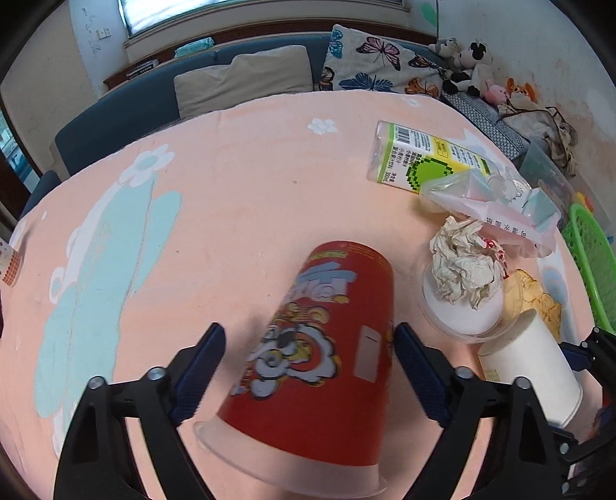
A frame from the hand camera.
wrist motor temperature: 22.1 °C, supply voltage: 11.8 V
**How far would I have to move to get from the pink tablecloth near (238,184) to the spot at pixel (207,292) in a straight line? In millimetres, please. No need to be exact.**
116 mm

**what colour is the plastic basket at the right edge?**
bright green

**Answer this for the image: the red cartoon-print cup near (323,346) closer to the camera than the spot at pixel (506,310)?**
yes

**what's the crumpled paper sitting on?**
a round, whitish lid or shallow dish

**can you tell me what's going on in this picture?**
a black gripper is reaching over a table with a pale pink cover, with a cartoon-print cup upside down between its fingers and some packaging and crumpled paper off to the right.

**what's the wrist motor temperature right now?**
22.1 °c

